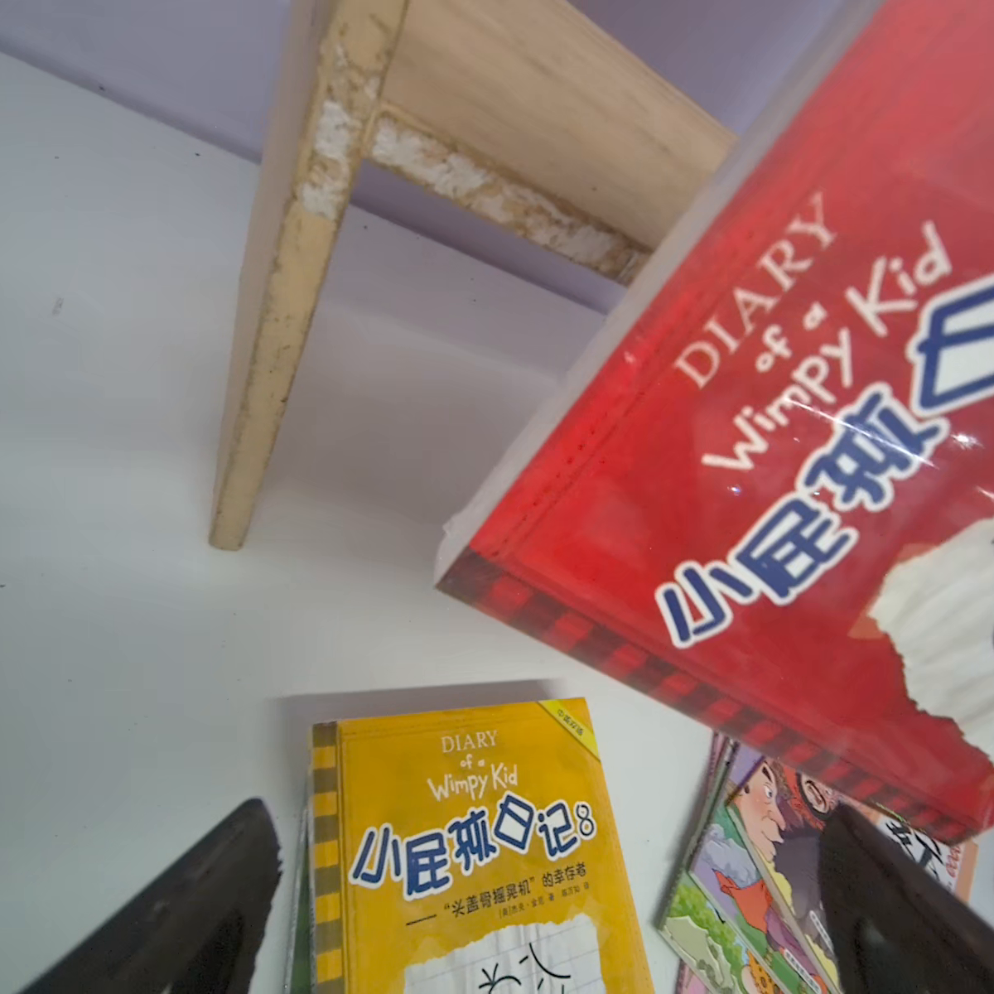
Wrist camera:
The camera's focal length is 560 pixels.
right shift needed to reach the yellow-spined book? No
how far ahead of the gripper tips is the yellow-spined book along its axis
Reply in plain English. 8.5 centimeters from the fingertips.
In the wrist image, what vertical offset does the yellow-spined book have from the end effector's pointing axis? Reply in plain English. A correction of 15.1 centimeters down.
